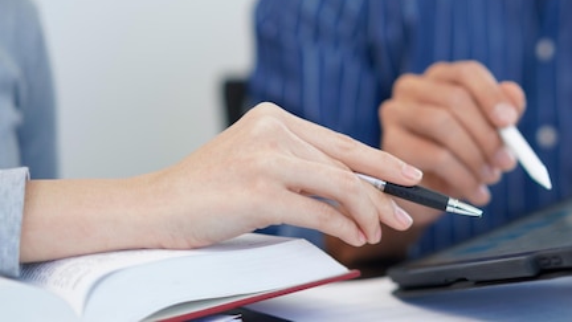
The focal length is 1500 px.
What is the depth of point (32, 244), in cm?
90.9
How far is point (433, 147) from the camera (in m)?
1.200
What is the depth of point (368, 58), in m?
1.561
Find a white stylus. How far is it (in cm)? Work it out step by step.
Pixel: (526, 155)
Edges: (505, 127), (551, 188)
Apparent span = sqrt((551 - 505)**2 + (188 - 127)**2) = 76 px
True span ~ 5.6 cm
Distance from the camera = focal length * true span / apparent span = 1500 * 5.6 / 76 = 110.5 cm
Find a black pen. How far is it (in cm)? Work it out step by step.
Pixel: (424, 196)
Edges: (356, 174), (482, 214)
Apparent span = sqrt((482 - 356)**2 + (214 - 174)**2) = 132 px
True span ~ 8.3 cm
Distance from the camera = focal length * true span / apparent span = 1500 * 8.3 / 132 = 94.3 cm
